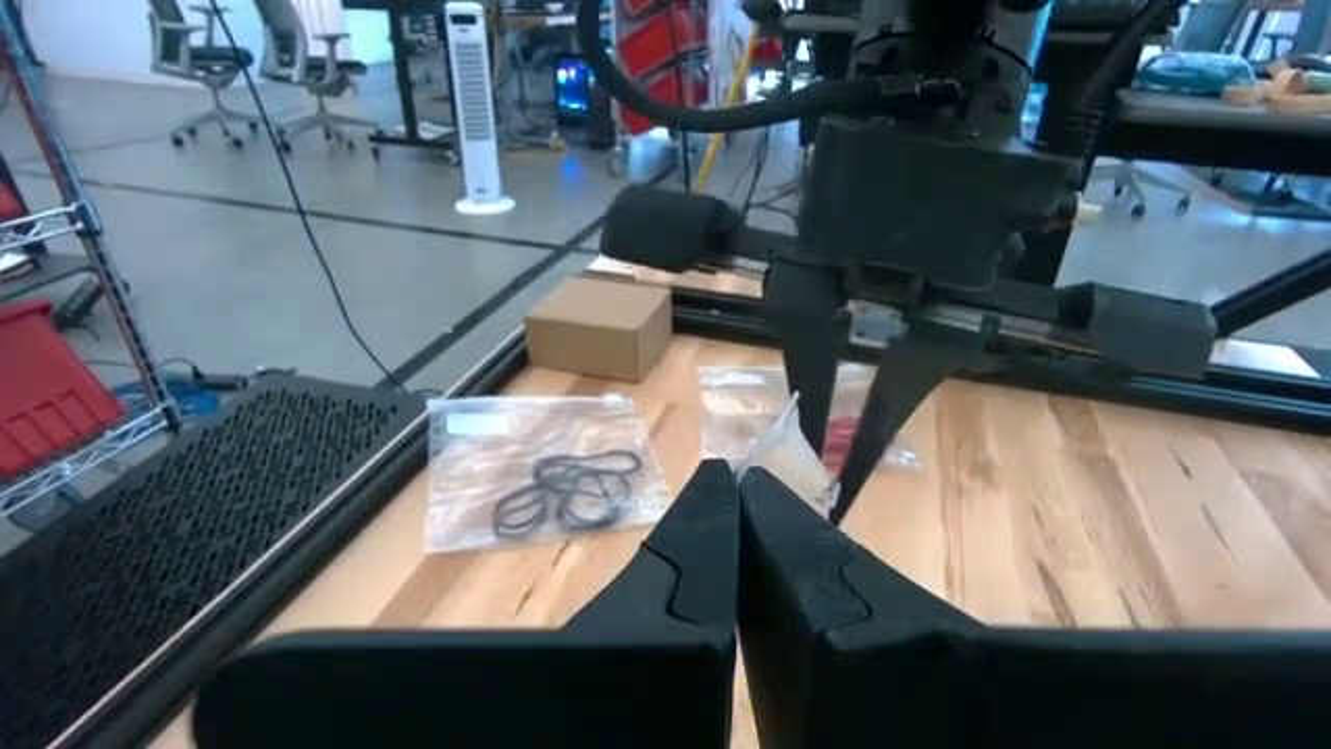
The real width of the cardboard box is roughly 13 centimeters.
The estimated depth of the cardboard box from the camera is 59 centimeters.
